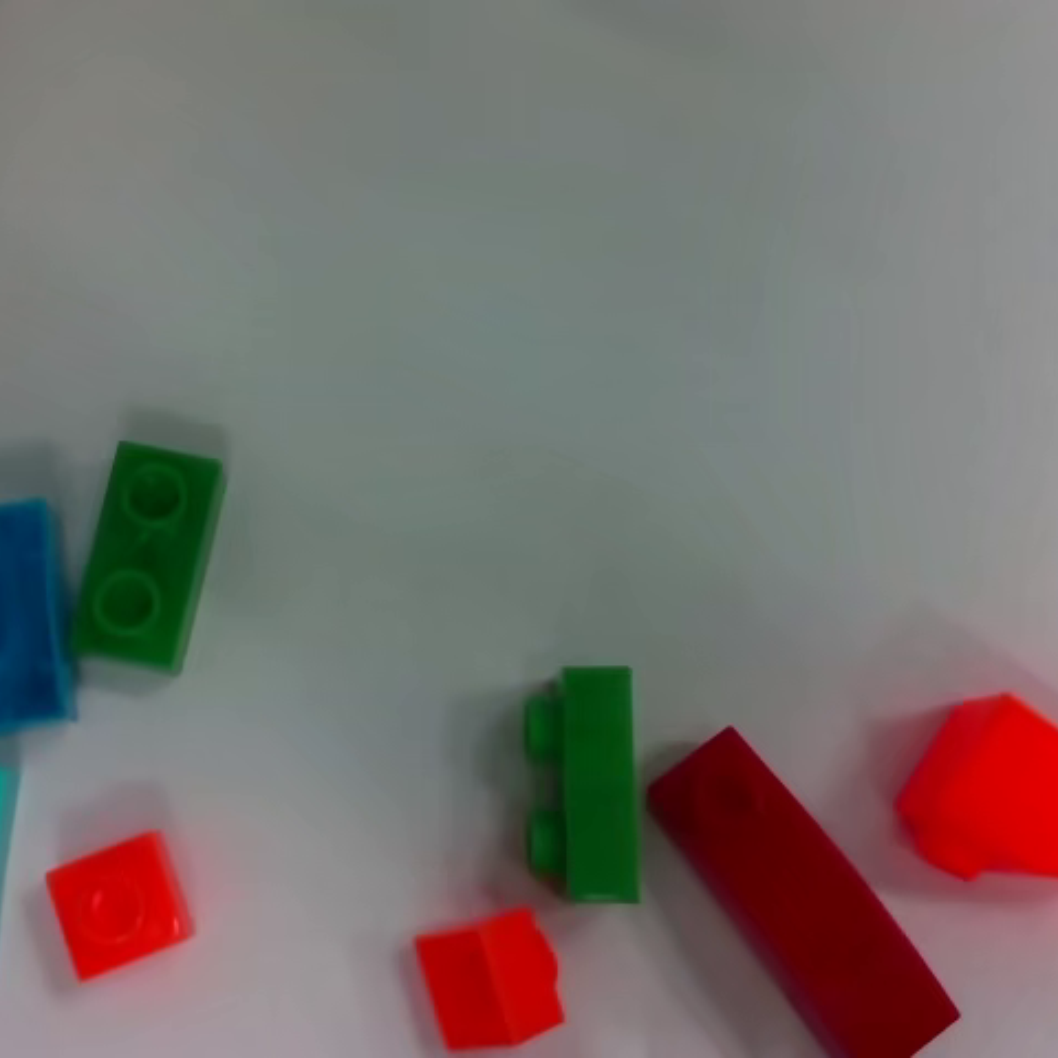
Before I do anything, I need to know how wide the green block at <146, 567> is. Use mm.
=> Roughly 16 millimetres.
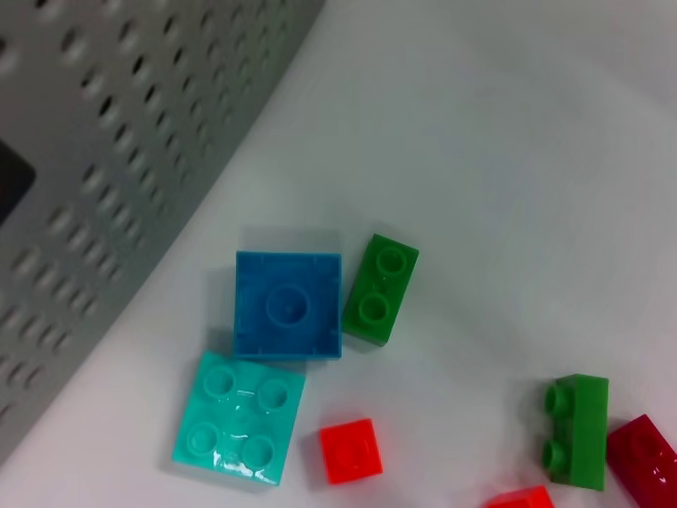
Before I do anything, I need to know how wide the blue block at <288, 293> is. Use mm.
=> Roughly 31 millimetres.
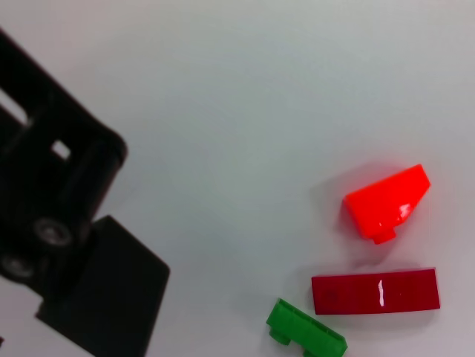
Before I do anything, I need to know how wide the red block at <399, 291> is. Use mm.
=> Roughly 15 millimetres.
